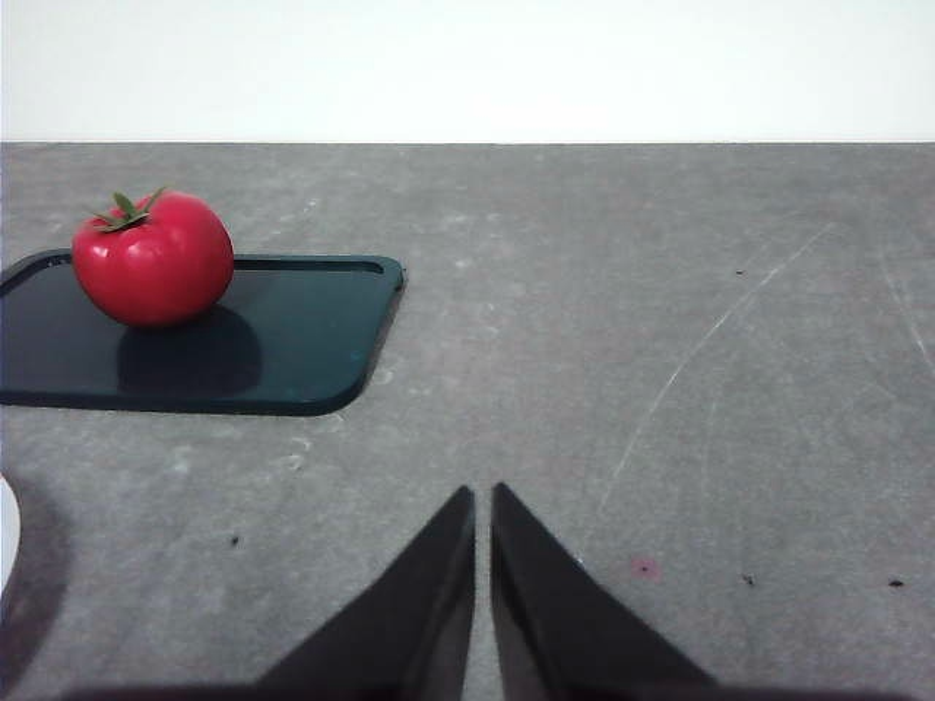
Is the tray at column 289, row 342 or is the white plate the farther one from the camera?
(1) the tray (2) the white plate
1
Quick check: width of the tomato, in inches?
3 inches.
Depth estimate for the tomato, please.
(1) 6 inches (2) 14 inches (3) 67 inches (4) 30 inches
2
